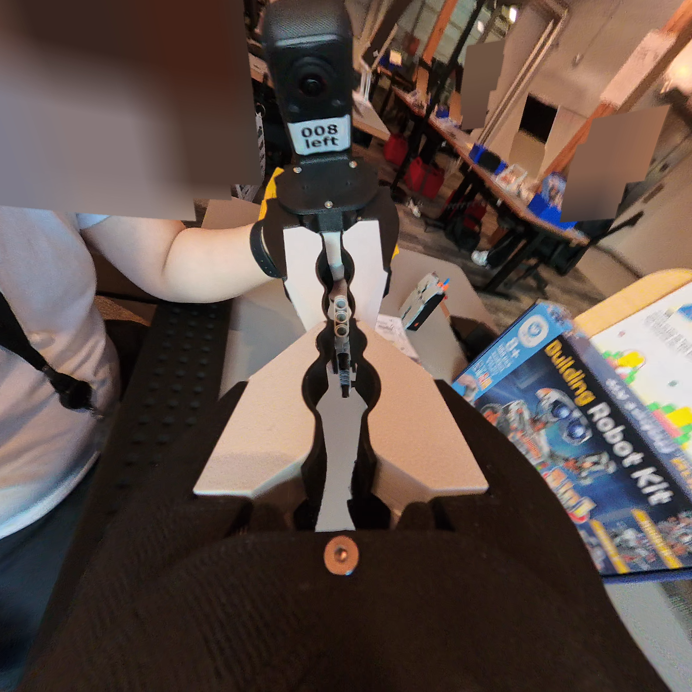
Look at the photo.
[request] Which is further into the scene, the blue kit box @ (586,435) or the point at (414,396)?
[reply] the blue kit box @ (586,435)
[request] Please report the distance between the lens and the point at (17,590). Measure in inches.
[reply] 12.3 inches
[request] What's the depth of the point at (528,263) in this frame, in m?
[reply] 3.424 metres
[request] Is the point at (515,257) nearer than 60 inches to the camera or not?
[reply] no
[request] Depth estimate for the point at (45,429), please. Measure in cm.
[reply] 30.8 centimetres
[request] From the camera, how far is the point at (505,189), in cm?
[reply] 231.8 centimetres
